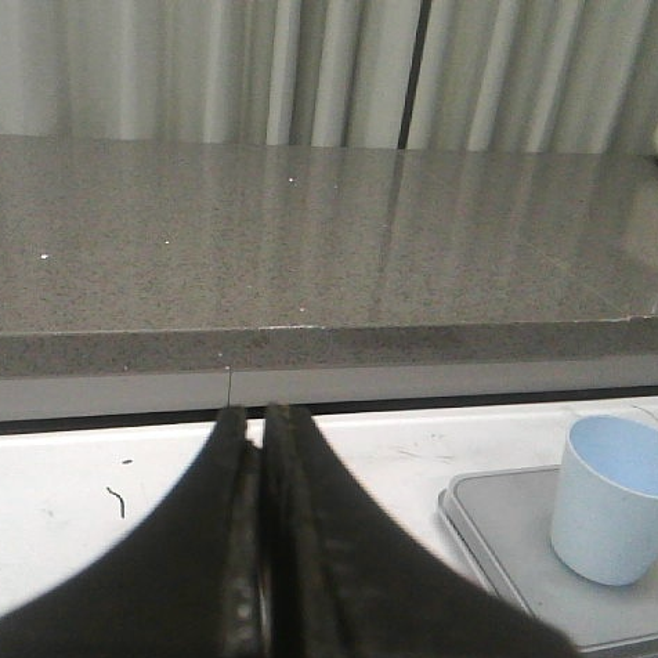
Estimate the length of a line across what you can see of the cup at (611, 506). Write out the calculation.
True size ≈ 10.0 cm
Edges: (578, 573), (650, 429)
Size in pixels = √((650 − 578)² + (573 − 429)²) = 161 px
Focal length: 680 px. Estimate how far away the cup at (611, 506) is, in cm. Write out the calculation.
Depth = focal length × true size / size in pixels = 680 × 10.0 / 161 = 42.2 cm
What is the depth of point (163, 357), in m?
0.560
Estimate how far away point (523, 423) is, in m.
0.632
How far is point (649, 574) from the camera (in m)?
0.430
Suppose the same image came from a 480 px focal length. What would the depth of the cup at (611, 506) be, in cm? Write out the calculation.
Depth = focal length × true size / size in pixels = 480 × 10.0 / 161 = 29.8 cm
